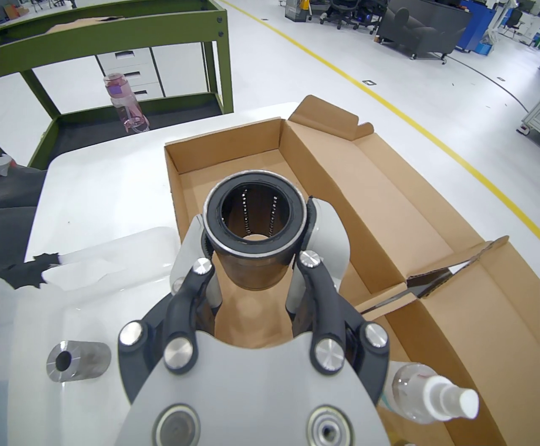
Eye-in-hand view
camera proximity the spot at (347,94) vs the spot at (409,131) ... The spot at (409,131).
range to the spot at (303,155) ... 0.33m.
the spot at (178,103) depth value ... 0.83m.
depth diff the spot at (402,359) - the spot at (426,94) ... -1.71m.
